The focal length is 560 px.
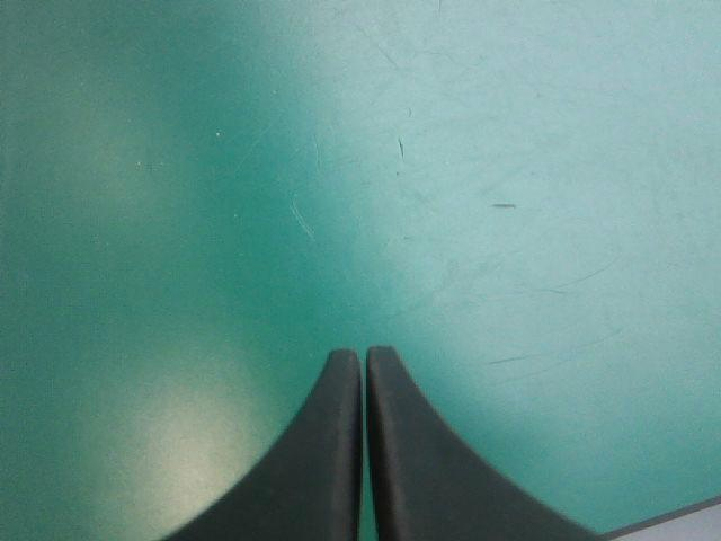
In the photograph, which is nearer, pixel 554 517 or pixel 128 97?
pixel 554 517

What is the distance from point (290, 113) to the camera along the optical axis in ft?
0.824

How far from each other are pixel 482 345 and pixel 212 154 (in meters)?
0.143

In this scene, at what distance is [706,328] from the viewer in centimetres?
21.1

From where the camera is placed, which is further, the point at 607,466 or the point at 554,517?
the point at 607,466

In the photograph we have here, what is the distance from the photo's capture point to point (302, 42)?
25.8 cm

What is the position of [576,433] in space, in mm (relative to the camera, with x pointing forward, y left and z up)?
(210, -82, -71)

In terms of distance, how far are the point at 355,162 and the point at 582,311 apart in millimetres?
111

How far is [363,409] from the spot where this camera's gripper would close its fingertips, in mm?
18

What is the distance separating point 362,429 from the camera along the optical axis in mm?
101

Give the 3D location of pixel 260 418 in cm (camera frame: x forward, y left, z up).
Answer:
(22.5, 3.8, -7.1)

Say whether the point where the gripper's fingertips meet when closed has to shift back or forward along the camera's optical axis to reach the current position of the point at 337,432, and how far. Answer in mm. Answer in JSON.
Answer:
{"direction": "back", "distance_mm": 37}

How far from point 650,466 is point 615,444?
1.3 centimetres

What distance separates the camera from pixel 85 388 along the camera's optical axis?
9.33 inches

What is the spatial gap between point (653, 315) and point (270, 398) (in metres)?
0.153

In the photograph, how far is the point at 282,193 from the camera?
0.244m

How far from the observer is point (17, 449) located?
23.6 centimetres

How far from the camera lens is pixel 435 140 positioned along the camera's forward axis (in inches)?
9.46

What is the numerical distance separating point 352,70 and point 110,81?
0.377ft

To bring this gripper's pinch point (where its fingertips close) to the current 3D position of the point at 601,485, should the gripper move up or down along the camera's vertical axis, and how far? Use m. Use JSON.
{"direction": "down", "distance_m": 0.057}

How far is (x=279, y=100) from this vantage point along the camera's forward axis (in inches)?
9.96

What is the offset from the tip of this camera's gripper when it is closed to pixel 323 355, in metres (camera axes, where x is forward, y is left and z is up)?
(0.107, 0.015, -0.015)

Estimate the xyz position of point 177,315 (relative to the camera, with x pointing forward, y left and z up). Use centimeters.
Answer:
(23.8, 7.6, -3.1)

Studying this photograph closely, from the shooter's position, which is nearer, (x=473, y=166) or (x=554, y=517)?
(x=554, y=517)

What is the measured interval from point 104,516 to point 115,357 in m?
0.062
